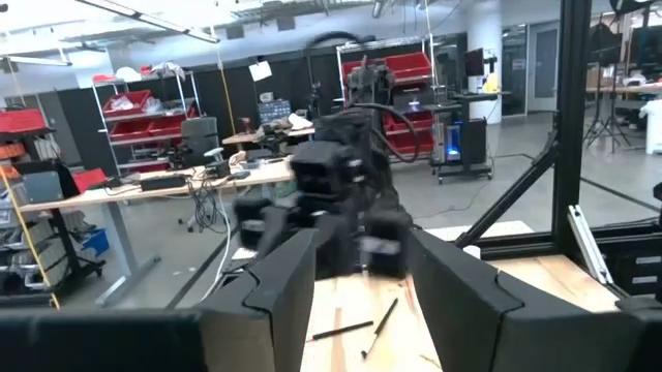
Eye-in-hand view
1. Work out how far the spot at [140, 81] is from the camera's viewpoint. In feet, please. A rough figure will do.
14
2. Tell me how far into the scene the spot at [94, 195] sits, measured from the camera. In feet, please. A rough figure will do.
7
3. Which is the closer of the two, the spot at [469, 300] or the spot at [430, 106]?
spot at [469, 300]
4. what is distance of the spot at [8, 160] to the camera
In feet, please. A rough figure will do.
7
5. Judging from the image, how far is the spot at [8, 160] from the spot at [278, 169] in feet? A rough figure will do.
6
6. What's the z-distance of the spot at [612, 180] from the camera in feet? A rough figure will do.
11
7. Estimate how far the spot at [612, 180] lies from the spot at [94, 195] in the physical scene. In feet, please. A rough figure will do.
15
